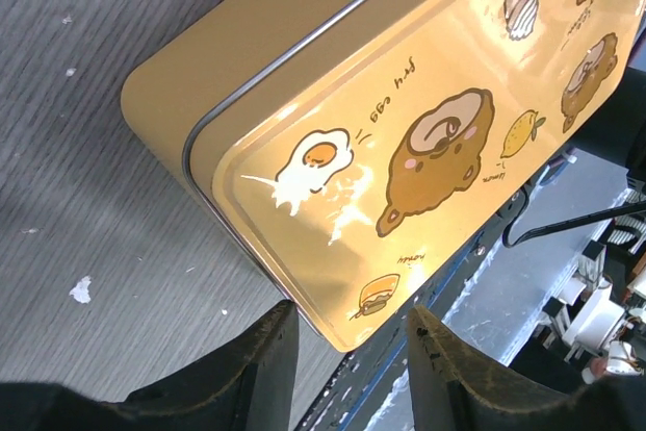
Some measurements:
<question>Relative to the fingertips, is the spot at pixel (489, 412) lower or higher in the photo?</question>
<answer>lower</answer>
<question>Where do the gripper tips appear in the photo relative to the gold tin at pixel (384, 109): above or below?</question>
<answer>below</answer>
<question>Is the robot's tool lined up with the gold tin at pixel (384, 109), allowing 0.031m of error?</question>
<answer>nope</answer>
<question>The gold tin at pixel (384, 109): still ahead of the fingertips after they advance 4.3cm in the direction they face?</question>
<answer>nope</answer>
